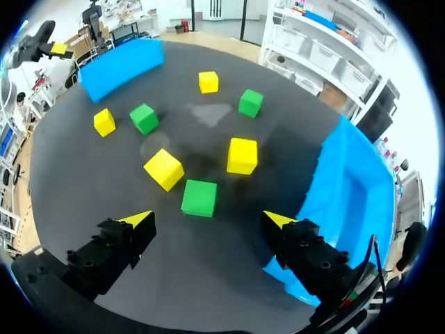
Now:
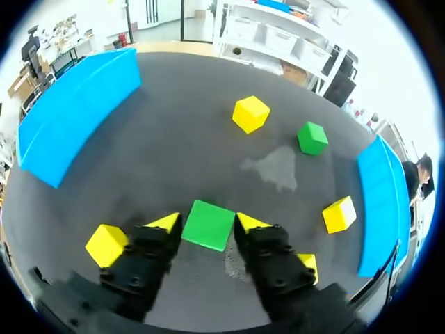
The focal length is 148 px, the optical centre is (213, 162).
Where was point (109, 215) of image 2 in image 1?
[111, 116]
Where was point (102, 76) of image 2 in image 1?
[136, 54]
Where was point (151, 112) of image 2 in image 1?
[157, 78]
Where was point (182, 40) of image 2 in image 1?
[241, 39]
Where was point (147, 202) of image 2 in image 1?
[129, 113]
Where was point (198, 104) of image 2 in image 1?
[184, 77]
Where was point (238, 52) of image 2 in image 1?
[282, 60]
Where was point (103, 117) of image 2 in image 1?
[133, 77]
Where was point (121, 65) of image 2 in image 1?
[149, 50]
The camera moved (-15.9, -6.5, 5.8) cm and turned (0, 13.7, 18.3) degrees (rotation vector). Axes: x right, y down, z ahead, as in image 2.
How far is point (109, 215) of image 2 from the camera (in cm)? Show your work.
In image 1: (111, 116)
Lens distortion: too large to triangulate
Depth ≈ 10.8 cm
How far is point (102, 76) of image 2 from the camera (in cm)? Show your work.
In image 1: (136, 54)
Lens distortion: too large to triangulate
Depth ≈ 12.4 cm
